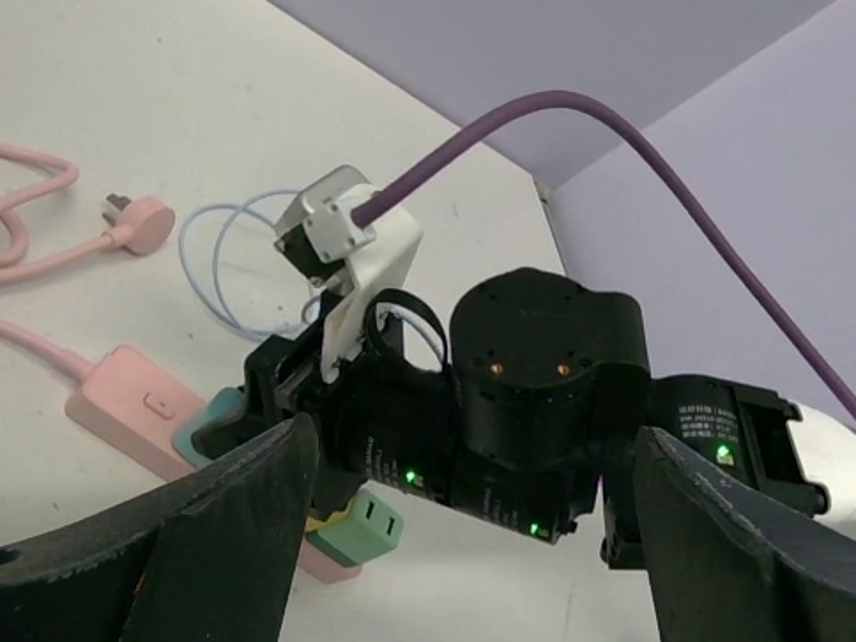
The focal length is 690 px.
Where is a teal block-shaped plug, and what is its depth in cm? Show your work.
Location: (368, 533)
Endpoints: (332, 557), (392, 507)
Size in pixels = √((392 - 332)² + (557 - 507)²) = 78 px
True size ≈ 5.0 cm
Depth = focal length × true size / size in pixels = 690 × 5.0 / 78 = 44.2 cm
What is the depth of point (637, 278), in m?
1.03
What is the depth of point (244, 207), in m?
0.55
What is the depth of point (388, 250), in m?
0.28
